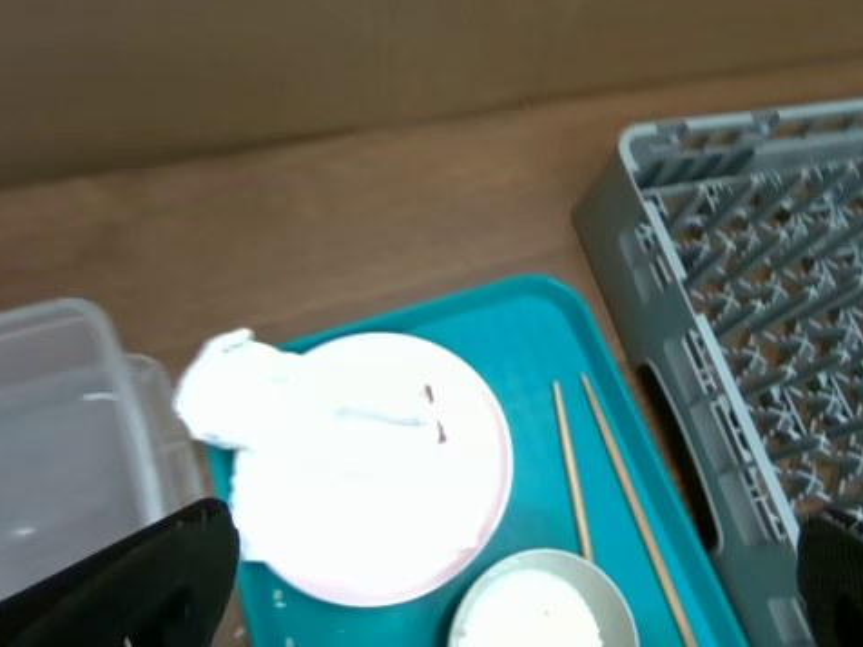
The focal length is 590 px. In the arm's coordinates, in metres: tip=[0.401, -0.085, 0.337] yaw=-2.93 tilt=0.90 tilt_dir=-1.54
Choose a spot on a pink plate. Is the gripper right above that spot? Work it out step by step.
Pink plate: pixel (343, 568)
Spot straight below the gripper: (407, 571)
Error right in the picture ~ -0.043 m
Error up in the picture ~ 0.002 m
Picture right, in the arm's axes = (cos(yaw), sin(yaw)) = (cos(-2.93), sin(-2.93)) = (-0.978, -0.210)
Picture up, in the arm's axes = (-sin(yaw), cos(yaw)) = (0.210, -0.978)
Move = error right * picture right + error up * picture up = -0.043 * (-0.978, -0.210) + 0.002 * (0.210, -0.978) = (0.042, 0.007) m
New position = tip + move = (0.401, -0.085) + (0.042, 0.007) = (0.443, -0.078) m
Distance to move = sqrt(0.042**2 + 0.007**2) = 0.043 m
Lined up (within 0.02 m)? 0.043 >= 0.02, so no
